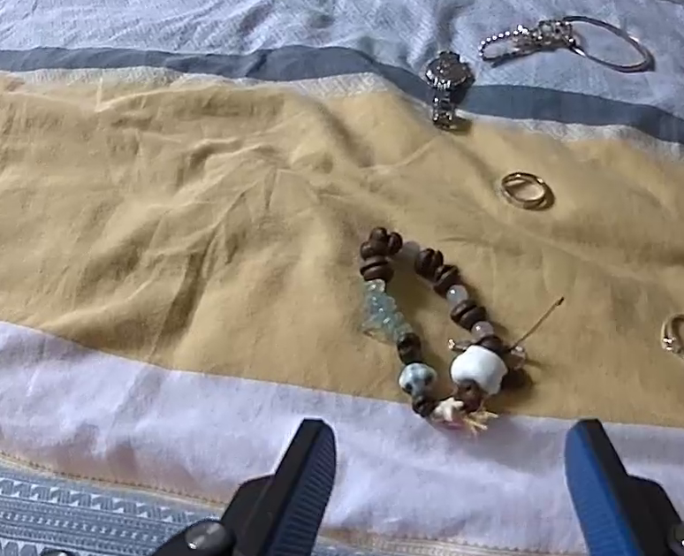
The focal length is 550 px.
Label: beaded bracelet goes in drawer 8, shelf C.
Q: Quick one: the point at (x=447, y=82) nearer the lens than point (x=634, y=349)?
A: no
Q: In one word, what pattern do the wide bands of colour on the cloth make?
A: Striped
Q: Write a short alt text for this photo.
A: A gripper's two jaws reach over a cloth with a beaded bracelet, a ring and other small pieces of jewellery on it.
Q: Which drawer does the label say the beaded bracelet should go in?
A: The label says it should go in drawer 8.
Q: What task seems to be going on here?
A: Picking up jewellery
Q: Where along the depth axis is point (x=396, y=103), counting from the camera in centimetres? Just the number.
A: 26.3
